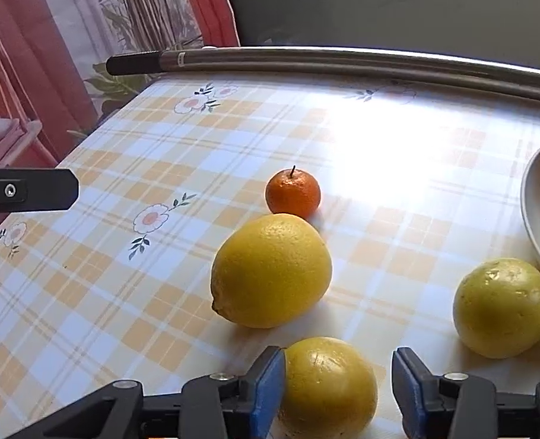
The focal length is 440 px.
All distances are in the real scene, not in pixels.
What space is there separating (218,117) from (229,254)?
0.238 m

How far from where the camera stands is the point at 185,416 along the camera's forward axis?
3.09 inches

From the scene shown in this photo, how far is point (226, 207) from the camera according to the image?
0.318 metres

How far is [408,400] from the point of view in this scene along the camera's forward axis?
0.328 feet

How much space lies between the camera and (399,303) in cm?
22.3

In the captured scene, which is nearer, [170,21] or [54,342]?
[54,342]

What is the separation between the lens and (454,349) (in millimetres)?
194

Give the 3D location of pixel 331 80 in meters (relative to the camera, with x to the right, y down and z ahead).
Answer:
(0.058, -0.138, 0.420)

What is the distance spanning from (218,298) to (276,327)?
0.038 metres

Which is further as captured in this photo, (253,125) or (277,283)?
(253,125)

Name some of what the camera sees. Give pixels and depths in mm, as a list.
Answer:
- black grip (133, 63): 582 mm
- stemmed orange mandarin (292, 193): 273 mm
- deep-yellow round fruit (327, 392): 130 mm
- desk (60, 272): 320 mm
- pale yellow-green round fruit (502, 308): 164 mm

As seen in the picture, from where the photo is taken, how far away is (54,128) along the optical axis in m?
0.772

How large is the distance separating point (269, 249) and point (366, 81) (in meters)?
0.261

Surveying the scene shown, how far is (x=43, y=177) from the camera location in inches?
7.12

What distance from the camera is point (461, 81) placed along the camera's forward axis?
348 millimetres

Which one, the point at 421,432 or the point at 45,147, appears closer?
the point at 421,432

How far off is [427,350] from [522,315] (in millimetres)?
54

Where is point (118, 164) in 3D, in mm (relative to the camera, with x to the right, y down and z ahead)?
(-147, -53, 410)
